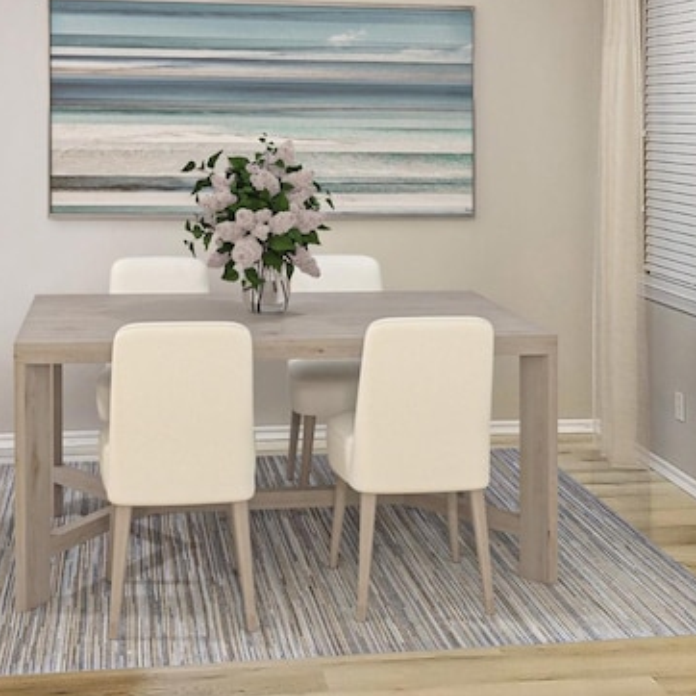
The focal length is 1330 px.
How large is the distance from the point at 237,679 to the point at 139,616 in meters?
0.57

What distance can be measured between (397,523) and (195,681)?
1.62 meters

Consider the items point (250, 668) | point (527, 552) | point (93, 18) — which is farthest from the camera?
point (93, 18)

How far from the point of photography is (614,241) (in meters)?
5.86

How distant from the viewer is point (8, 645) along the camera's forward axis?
3792mm

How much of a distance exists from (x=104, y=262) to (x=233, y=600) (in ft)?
7.90

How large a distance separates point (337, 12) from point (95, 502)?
252cm

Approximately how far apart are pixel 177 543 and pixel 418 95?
2597 millimetres

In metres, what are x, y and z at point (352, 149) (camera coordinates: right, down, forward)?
(0.02, -0.93, 6.22)

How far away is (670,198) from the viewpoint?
5.71 m

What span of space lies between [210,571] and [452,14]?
3.09m

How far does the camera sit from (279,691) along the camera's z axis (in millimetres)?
3484

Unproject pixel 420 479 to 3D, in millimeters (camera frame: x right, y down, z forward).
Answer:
(217, 397, 4022)

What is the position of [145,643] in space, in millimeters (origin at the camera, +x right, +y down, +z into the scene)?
(-579, 842, 3808)

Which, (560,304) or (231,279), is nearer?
(231,279)

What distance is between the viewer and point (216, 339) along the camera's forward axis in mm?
3760

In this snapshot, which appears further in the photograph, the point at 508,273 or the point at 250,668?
the point at 508,273

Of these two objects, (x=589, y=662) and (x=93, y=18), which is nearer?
(x=589, y=662)

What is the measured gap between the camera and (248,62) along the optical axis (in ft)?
20.0

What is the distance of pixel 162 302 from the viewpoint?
16.2ft

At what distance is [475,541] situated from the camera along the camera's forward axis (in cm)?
444

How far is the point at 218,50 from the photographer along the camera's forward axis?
19.9 feet

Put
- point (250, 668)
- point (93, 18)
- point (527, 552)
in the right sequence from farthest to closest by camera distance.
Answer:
point (93, 18) > point (527, 552) > point (250, 668)
